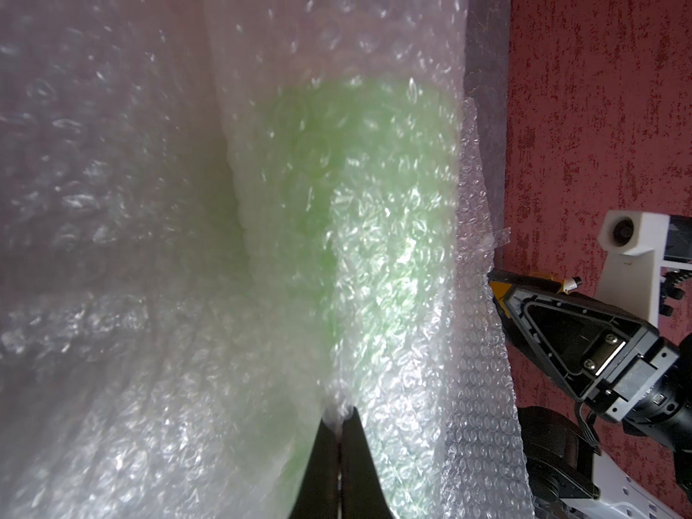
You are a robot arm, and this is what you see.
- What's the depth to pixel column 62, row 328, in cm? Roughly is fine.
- 9 centimetres.
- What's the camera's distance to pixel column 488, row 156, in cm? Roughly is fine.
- 52 centimetres.
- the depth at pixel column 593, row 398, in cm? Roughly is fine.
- 21 centimetres.
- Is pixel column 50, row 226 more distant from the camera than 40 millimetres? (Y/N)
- Y.
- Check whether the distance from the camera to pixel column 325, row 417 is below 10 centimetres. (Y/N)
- Y.
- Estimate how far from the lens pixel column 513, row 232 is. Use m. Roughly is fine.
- 0.66 metres.
